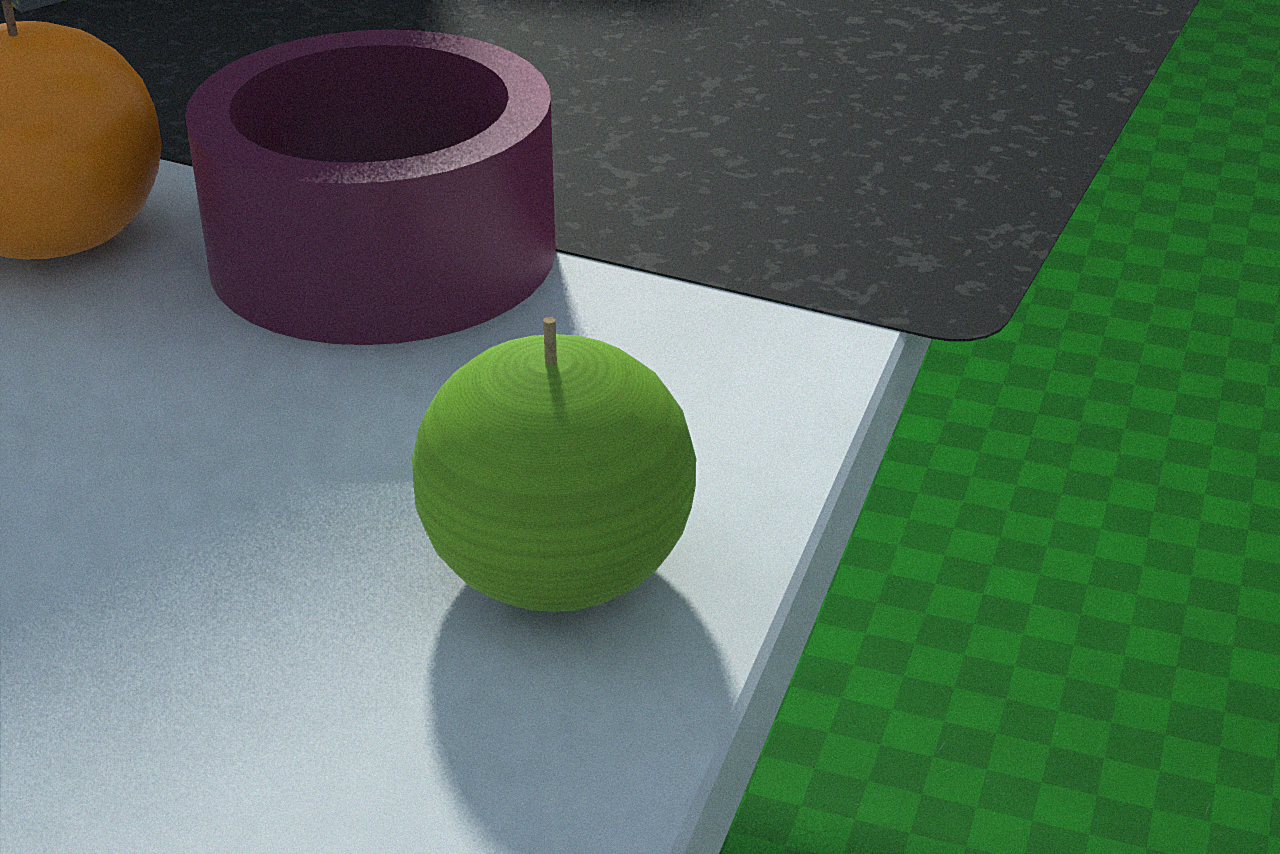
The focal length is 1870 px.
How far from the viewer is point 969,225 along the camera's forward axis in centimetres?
55.3

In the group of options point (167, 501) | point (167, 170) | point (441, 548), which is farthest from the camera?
point (167, 170)

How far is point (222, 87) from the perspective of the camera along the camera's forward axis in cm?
51.9

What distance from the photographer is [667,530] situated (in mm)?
390

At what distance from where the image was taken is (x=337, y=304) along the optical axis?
1.614 ft

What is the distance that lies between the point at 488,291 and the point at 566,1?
0.753 ft

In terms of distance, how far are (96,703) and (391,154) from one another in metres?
0.229

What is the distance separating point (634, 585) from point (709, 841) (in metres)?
0.056

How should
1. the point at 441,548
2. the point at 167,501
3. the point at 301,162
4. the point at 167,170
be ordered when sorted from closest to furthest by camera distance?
the point at 441,548, the point at 167,501, the point at 301,162, the point at 167,170

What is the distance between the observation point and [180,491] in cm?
44.6

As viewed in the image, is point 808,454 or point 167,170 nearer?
point 808,454

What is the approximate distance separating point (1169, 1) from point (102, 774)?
501mm

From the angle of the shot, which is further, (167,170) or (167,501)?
(167,170)

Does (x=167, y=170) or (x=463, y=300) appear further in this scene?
(x=167, y=170)

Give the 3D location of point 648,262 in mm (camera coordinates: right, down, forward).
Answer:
(2, -47, 535)

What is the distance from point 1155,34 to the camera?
0.671 m

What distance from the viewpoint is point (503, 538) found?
0.378 metres

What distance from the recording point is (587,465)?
0.375 m

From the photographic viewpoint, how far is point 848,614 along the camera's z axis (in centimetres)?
166.9

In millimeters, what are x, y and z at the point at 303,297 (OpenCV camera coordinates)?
(-89, -34, 493)

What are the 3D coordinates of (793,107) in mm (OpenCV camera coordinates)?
(51, -106, 621)

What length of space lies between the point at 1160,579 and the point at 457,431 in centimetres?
142.9

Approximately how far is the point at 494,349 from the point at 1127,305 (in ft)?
5.943
